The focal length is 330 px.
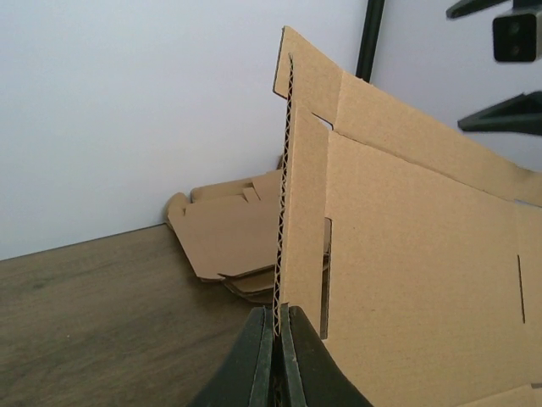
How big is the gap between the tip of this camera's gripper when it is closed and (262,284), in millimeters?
387

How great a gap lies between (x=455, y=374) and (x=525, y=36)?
0.27 m

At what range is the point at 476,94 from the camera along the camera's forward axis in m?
0.69

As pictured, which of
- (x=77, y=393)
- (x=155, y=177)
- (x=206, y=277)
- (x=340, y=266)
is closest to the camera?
(x=340, y=266)

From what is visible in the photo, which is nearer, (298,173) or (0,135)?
(298,173)

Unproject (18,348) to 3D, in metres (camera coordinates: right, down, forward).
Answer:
(-0.278, 0.155, 0.356)

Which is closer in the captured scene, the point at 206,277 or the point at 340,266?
the point at 340,266

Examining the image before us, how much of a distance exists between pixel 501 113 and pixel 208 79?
20.07 inches

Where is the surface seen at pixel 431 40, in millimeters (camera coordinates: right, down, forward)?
(352, -372, 736)

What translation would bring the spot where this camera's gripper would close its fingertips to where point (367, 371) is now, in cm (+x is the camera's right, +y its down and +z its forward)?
(4.1, 4.0, 5.4)

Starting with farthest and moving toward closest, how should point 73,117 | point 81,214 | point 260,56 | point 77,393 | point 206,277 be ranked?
point 260,56 → point 81,214 → point 73,117 → point 206,277 → point 77,393

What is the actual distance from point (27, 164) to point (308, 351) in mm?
586

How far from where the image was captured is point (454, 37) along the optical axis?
2.296 ft

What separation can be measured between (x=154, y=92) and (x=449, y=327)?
1.856ft

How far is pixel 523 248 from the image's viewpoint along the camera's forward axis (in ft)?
0.86

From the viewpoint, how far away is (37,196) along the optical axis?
1.721 feet

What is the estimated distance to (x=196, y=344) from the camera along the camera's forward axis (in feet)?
1.25

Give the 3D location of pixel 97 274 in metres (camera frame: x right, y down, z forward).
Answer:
(-0.261, 0.100, 0.486)

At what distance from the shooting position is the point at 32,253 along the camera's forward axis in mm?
519

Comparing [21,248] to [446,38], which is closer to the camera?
[21,248]

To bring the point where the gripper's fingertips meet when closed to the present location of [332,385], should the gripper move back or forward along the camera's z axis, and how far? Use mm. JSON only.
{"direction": "back", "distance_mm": 40}

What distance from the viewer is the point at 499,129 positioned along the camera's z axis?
24.6cm

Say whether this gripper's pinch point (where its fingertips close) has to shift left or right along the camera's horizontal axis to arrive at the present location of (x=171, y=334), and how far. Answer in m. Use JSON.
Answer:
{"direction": "left", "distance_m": 0.123}

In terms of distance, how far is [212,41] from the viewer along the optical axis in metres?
0.61

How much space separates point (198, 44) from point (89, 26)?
177 millimetres

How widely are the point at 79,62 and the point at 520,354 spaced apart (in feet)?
2.06

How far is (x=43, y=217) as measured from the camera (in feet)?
1.77
